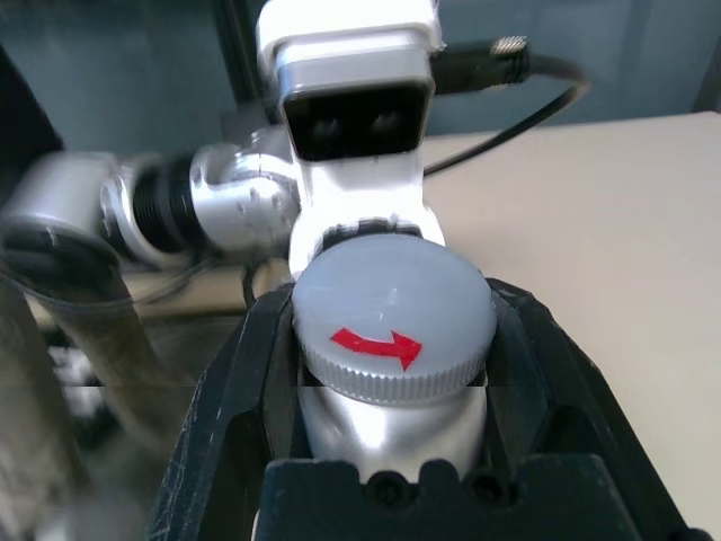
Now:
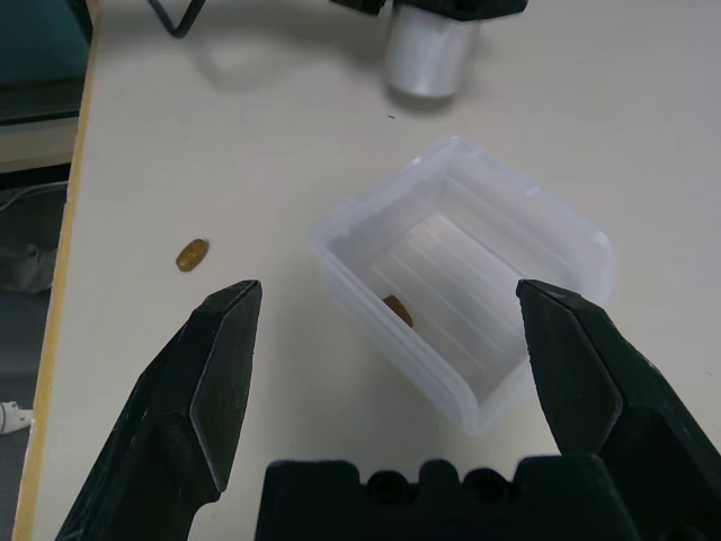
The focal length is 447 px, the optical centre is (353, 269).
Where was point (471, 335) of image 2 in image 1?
out of view
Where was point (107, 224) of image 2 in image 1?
hidden
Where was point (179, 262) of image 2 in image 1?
out of view
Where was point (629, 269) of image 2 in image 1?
out of view
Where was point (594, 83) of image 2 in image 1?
out of view
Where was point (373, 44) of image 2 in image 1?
hidden
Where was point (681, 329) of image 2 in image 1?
out of view
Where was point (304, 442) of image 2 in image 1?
out of view
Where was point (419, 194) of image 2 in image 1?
hidden
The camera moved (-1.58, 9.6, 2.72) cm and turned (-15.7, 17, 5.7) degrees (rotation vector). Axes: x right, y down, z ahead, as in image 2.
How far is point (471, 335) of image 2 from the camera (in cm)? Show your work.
Match in image 1: out of view, so can't triangulate
Estimated depth ≈ 20.6 cm
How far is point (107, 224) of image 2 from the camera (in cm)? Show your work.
Match in image 1: hidden, so can't triangulate
Estimated depth ≈ 23.4 cm
